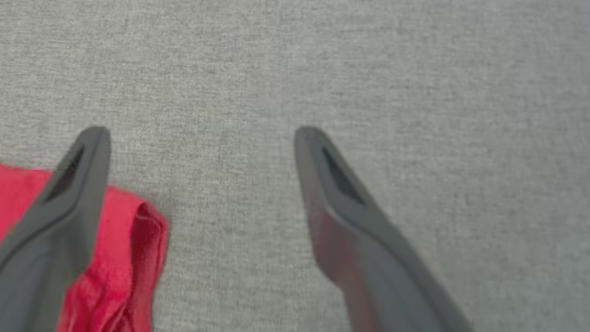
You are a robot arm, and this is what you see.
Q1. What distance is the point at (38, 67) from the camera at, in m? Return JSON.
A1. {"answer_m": 0.204}

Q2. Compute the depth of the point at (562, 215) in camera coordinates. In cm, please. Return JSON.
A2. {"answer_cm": 20.0}

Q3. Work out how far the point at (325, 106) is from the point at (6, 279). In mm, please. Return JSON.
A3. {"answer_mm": 159}

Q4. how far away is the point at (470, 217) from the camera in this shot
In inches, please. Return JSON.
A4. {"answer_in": 7.8}

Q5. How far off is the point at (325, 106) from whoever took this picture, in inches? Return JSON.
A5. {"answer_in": 8.1}

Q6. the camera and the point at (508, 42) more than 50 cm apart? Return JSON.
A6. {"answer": false}

